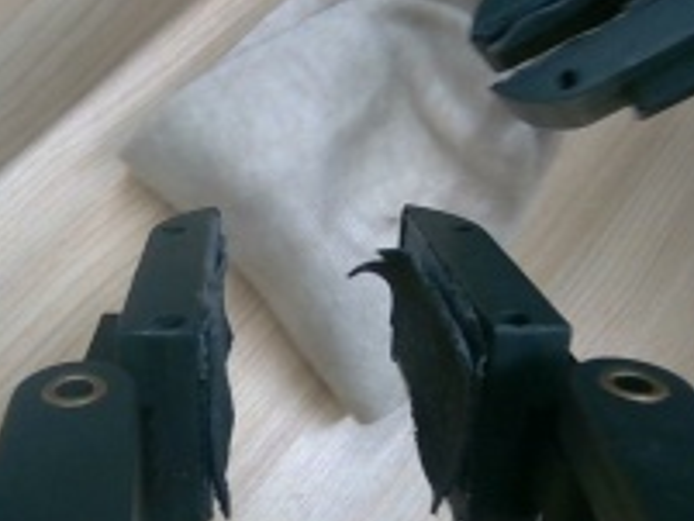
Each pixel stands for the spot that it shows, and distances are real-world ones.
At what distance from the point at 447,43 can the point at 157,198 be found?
0.303 ft

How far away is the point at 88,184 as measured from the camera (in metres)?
0.173

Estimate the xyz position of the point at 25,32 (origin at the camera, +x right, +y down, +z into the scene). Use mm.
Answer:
(-78, -55, 175)

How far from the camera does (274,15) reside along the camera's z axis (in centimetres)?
20.2

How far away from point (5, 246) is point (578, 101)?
0.400ft

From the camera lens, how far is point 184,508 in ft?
0.270

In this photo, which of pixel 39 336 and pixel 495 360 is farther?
pixel 39 336

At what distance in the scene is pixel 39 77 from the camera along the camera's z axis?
0.572 ft

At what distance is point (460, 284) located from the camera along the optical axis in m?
0.092

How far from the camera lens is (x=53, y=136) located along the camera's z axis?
0.172m

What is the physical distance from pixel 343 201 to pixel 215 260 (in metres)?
0.090

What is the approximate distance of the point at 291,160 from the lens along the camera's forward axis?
17.2 cm

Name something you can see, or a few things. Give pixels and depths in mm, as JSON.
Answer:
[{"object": "cloth", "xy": [357, 129], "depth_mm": 192}]

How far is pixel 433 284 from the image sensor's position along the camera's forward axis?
9.9cm

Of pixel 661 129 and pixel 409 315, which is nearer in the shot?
pixel 409 315

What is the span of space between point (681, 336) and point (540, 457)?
0.528ft

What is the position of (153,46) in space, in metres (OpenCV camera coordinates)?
(-0.049, -0.054, 0.187)

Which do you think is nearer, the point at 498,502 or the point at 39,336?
the point at 498,502
